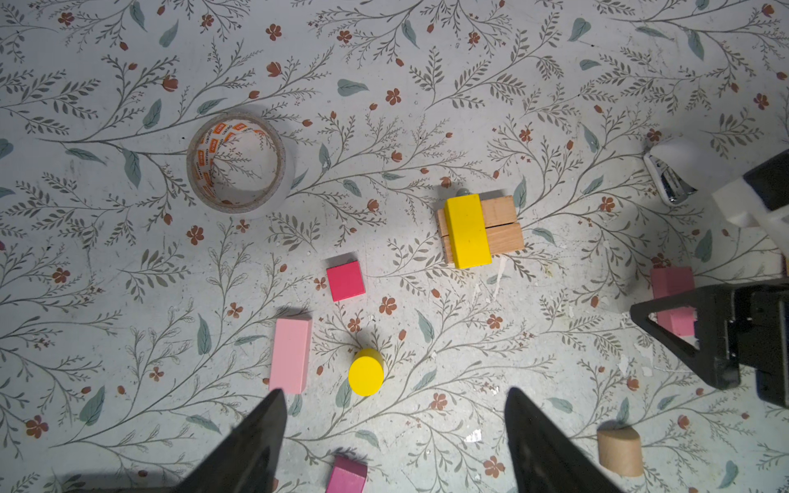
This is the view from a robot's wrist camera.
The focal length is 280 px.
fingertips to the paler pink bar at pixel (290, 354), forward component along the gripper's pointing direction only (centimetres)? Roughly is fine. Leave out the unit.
12
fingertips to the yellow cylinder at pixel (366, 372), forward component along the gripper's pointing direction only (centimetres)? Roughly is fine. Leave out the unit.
10
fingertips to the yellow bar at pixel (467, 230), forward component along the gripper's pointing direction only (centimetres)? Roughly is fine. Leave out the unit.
17
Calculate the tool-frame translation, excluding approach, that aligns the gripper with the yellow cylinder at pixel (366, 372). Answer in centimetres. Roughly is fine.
2 to the left and 10 down
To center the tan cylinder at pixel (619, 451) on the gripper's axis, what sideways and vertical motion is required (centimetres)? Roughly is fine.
20 to the right and 18 down
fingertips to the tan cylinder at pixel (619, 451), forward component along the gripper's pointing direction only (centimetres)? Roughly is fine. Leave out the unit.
8
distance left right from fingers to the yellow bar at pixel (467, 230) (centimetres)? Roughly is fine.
7 to the right
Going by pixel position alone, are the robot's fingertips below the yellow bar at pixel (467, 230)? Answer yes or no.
yes
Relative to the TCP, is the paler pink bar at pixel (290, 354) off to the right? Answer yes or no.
no
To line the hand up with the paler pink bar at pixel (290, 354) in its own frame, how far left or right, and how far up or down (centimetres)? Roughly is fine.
9 to the left and 10 down
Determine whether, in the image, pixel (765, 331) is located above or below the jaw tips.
above
